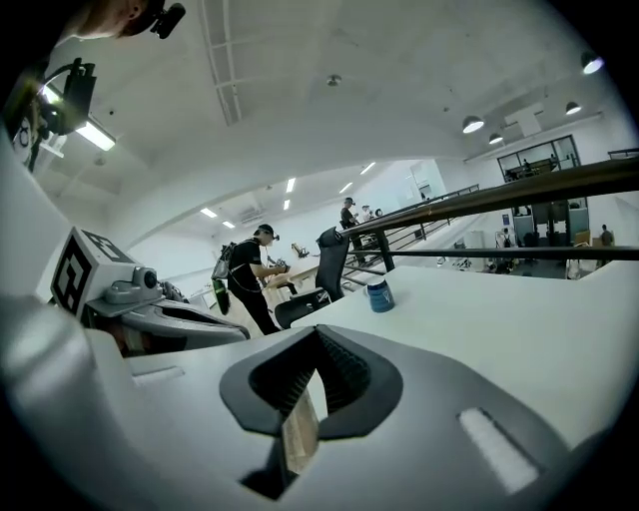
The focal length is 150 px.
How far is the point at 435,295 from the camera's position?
15.14 inches

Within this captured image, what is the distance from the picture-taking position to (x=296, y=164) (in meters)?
2.27

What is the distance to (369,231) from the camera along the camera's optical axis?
105.8 centimetres

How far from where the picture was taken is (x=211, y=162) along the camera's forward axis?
180.3 cm

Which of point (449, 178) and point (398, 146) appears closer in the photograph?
point (398, 146)

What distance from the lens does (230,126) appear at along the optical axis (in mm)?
1722

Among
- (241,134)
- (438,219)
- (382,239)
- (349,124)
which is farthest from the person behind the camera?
(349,124)

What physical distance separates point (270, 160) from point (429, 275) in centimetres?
255.4

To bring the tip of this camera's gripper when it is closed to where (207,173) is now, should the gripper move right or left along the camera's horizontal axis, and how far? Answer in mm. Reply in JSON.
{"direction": "left", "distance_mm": 1715}

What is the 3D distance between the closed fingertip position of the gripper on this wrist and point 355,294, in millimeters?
536

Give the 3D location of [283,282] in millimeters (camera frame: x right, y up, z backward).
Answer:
(-378, -304, -1509)

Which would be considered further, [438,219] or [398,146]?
[398,146]

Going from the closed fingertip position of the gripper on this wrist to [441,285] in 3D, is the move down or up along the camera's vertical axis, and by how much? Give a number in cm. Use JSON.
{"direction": "down", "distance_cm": 5.4}

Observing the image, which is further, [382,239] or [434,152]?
[434,152]

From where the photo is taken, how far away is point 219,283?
1415 mm

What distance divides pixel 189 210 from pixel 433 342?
9.636ft

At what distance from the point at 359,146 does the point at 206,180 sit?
277.0 centimetres

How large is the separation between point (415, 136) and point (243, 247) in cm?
448.4

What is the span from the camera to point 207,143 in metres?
1.68

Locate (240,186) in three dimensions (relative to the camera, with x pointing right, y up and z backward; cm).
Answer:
(-124.0, 105.0, -207.6)

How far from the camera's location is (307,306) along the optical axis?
1190 millimetres

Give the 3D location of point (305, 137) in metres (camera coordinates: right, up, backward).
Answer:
(-0.248, 1.954, -2.158)

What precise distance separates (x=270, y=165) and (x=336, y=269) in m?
2.01

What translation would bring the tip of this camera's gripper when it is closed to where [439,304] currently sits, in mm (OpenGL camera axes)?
(340, -90, -236)

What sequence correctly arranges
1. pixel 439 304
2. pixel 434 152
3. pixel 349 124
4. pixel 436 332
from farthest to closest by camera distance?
1. pixel 434 152
2. pixel 349 124
3. pixel 439 304
4. pixel 436 332

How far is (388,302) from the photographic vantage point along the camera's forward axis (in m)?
0.43

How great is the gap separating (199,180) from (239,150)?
771mm
